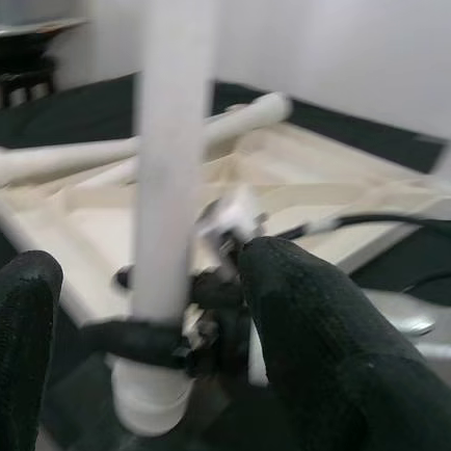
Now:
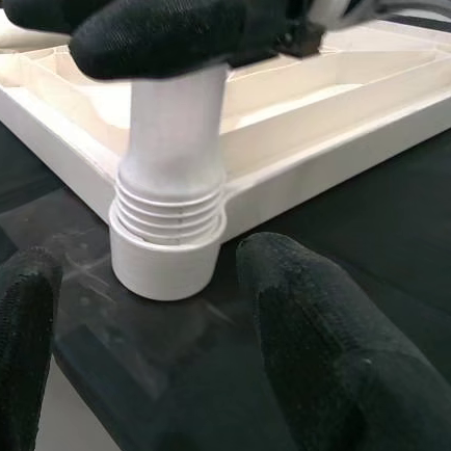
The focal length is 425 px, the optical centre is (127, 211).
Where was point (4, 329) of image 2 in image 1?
on the gripper
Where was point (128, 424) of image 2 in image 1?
out of view
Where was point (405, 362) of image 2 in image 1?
on the gripper
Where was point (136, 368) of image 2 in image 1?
out of view
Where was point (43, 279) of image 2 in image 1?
on the gripper
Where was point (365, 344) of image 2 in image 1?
on the gripper
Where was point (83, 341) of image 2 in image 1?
out of view
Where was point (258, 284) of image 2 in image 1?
on the gripper
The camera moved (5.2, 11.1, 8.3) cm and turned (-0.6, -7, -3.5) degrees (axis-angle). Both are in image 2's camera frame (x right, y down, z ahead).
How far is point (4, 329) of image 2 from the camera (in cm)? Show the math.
Match in image 1: it moves with the camera, so can't triangulate
Depth by eye ≈ 6.9 cm
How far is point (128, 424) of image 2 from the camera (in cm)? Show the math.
Match in image 1: out of view, so can't triangulate
Depth by eye ≈ 15.9 cm
